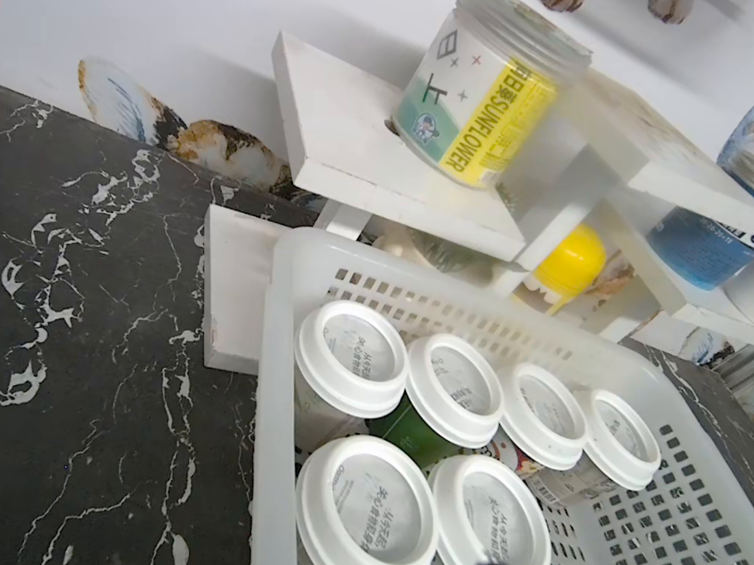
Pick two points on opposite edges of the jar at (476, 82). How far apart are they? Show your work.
True span: about 7.5 cm
Endpoints: (428, 48), (535, 124)
Apparent span = sqrt((535 - 428)^2 + (124 - 48)^2) = 131 px
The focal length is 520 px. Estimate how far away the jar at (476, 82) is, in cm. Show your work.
Distance = focal length * true span / apparent span = 520 * 7.5 / 131 = 29.8 cm
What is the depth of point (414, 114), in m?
0.321
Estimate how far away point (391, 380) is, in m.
0.303
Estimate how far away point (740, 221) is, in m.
0.335
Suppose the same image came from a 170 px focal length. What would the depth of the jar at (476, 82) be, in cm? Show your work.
Distance = focal length * true span / apparent span = 170 * 7.5 / 131 = 9.7 cm
